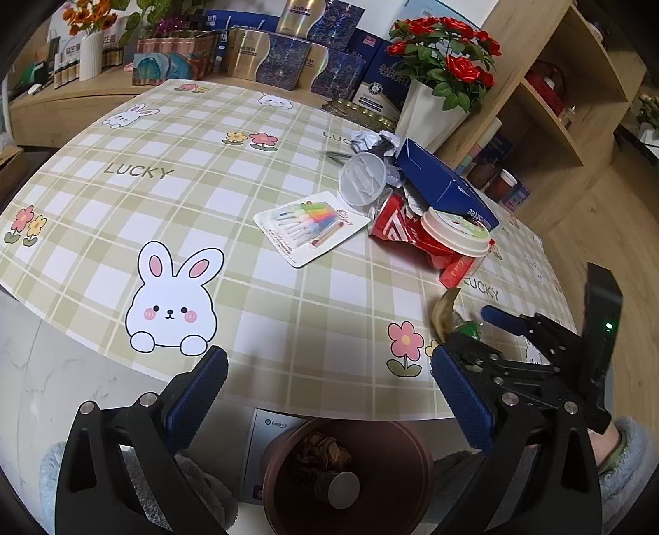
From the viewpoint of this photo, the point at (193, 418) is 7 cm away.
The camera is separated from the point at (260, 151) by 30 cm.
The real-world distance between the point at (456, 91) and the point at (393, 245) is approximately 43 cm.
The z-distance from the camera to the point at (393, 245) is 28 cm.
The distance between the lens and the point at (456, 91) is 39 cm.
From the point at (234, 263) to the point at (193, 418) it is 14 cm.
The distance from the camera to the point at (234, 263) is 19 cm.
